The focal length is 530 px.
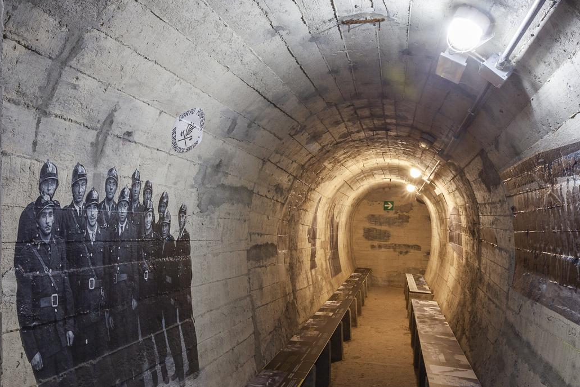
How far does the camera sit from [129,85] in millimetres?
3547

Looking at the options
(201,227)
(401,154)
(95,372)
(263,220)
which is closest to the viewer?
(95,372)

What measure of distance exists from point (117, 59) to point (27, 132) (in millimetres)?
771

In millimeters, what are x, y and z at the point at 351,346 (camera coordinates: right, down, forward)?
(1330, 3495, 12115)

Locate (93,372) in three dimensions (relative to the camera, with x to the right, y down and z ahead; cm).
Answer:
(-133, 121, 332)

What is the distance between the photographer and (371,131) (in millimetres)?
9109

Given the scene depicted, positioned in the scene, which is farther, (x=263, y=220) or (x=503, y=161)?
(x=263, y=220)

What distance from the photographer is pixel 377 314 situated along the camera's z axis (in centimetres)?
1678

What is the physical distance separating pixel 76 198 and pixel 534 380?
4190 mm

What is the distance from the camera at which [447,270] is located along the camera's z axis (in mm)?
13595

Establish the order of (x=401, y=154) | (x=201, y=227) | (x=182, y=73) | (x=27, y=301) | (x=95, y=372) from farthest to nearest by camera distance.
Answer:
(x=401, y=154) > (x=201, y=227) > (x=182, y=73) > (x=95, y=372) > (x=27, y=301)

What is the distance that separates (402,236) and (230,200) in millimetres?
17349

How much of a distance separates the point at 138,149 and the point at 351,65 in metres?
2.45

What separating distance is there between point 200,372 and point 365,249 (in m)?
18.3

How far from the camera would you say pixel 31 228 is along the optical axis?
286 cm

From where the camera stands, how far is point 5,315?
102 inches

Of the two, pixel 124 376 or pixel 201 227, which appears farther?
pixel 201 227

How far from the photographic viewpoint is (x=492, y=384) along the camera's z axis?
625 centimetres

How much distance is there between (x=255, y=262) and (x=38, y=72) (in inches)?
202

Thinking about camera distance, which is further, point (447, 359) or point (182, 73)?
point (447, 359)

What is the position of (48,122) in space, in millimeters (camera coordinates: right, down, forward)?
(-1437, -425, 2996)

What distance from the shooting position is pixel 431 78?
225 inches

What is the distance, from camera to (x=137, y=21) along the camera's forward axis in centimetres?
320
